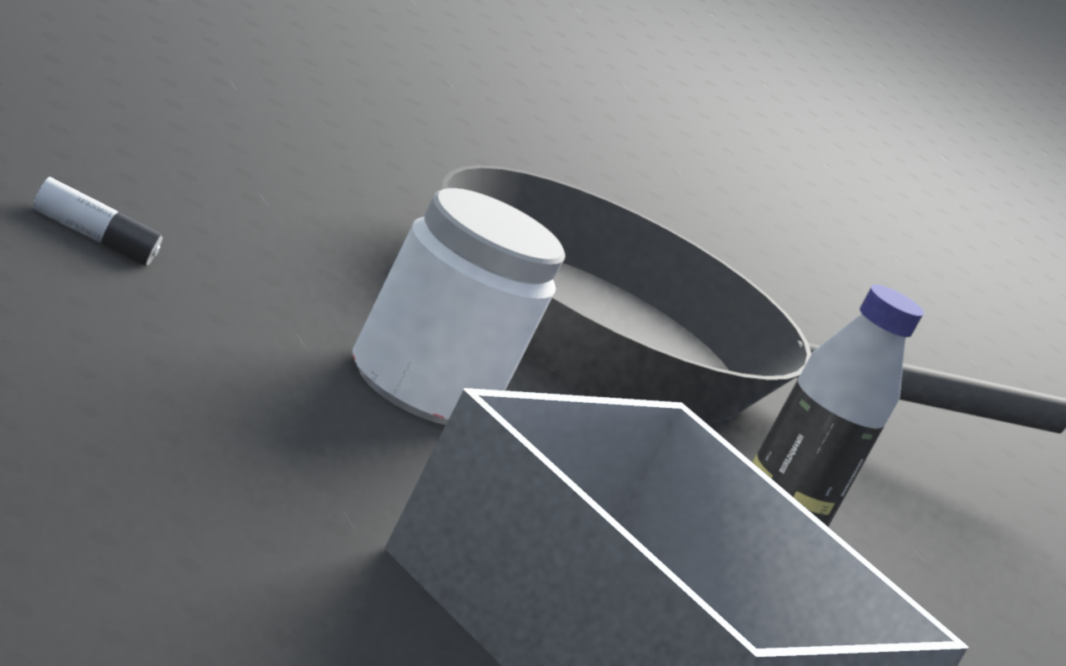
So how far away from us is pixel (958, 391) in this picture?
roughly 1.66 meters
What's the depth to the jar located at (458, 304)?
roughly 1.37 meters
depth check: the pan located at (686, 316) vs the bottle located at (840, 405), which is farther
the pan
